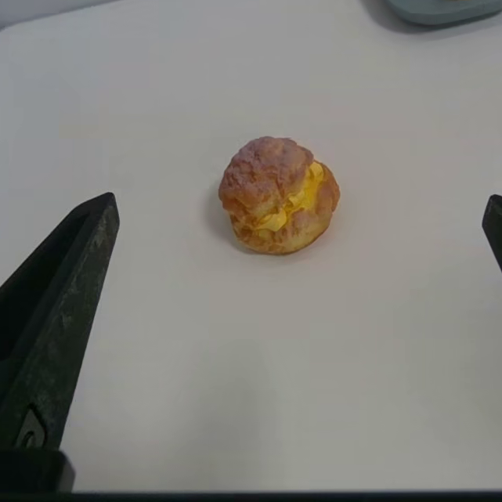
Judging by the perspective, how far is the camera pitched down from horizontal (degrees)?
56

